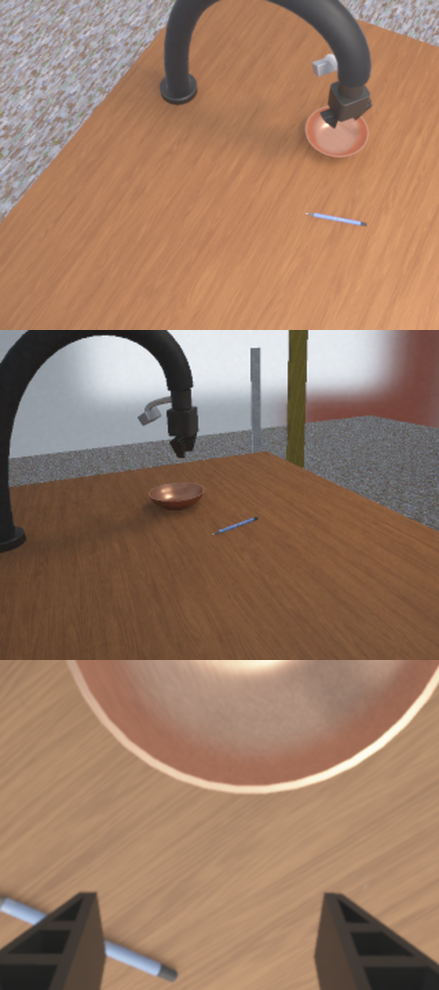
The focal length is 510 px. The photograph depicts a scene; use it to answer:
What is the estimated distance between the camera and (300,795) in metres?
0.247

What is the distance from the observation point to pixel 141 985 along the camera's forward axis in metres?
0.311

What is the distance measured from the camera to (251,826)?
0.835 feet

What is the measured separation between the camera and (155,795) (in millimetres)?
241

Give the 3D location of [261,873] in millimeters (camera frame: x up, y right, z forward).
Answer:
(-25, 23, 271)

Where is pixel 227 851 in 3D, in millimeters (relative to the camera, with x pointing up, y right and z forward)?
(-14, 4, 262)

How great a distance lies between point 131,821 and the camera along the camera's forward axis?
24.8 centimetres

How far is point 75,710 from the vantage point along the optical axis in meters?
0.216

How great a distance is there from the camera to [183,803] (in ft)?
0.803

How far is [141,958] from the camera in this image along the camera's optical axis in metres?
0.293

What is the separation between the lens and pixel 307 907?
0.940 feet

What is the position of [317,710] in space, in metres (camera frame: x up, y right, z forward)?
(0.047, 0.040, 0.208)
